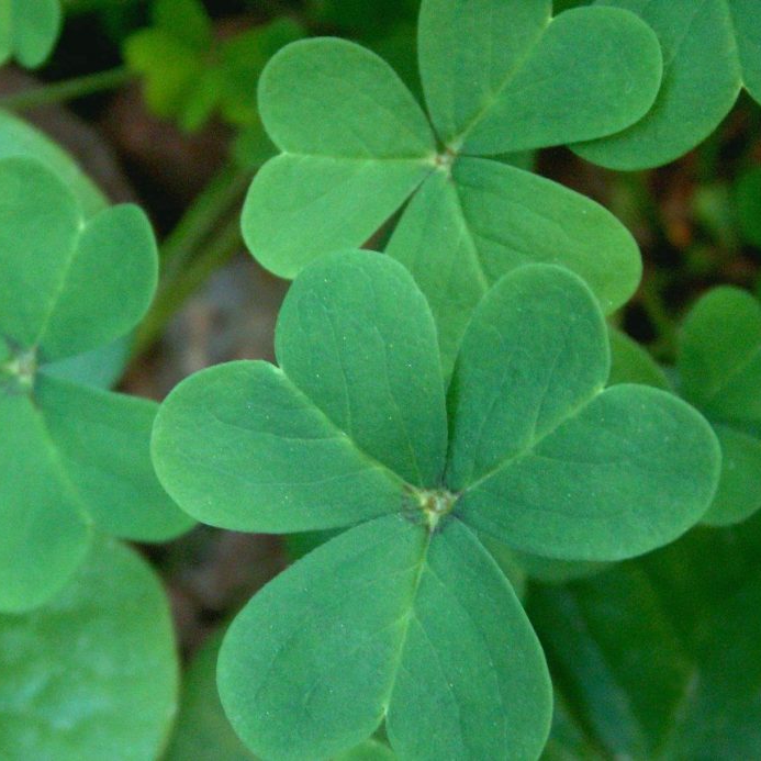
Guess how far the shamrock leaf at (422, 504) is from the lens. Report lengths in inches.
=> 4.0 inches
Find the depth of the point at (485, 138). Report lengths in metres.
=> 0.108 metres
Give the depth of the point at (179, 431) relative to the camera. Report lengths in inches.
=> 3.8 inches
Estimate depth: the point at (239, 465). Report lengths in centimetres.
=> 9.8 centimetres
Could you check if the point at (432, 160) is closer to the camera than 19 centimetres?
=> Yes
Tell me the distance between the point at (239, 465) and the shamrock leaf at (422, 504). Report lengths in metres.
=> 0.012 metres
